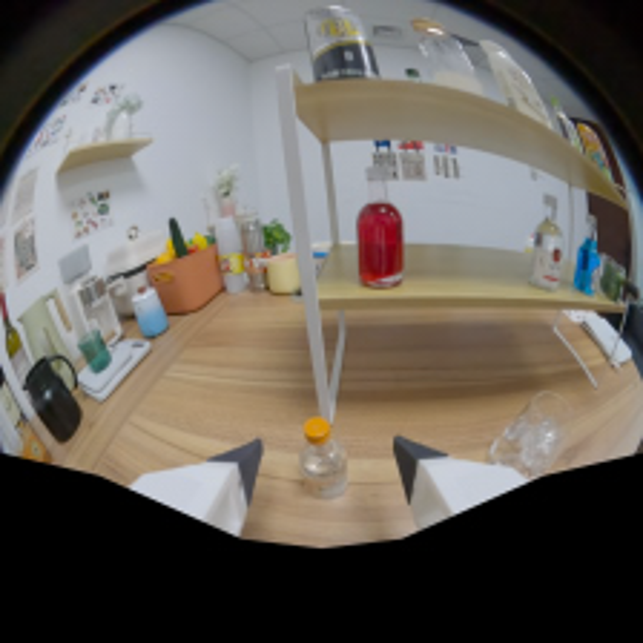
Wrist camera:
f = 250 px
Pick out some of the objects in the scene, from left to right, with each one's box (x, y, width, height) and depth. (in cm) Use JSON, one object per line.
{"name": "blue and white canister", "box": [132, 287, 37, 52], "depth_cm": 48.7}
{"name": "orange basket", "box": [146, 244, 78, 69], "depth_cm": 56.2}
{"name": "clear bottle with orange cap", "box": [299, 416, 48, 83], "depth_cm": 16.6}
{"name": "red liquid bottle", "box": [356, 166, 49, 121], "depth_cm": 18.4}

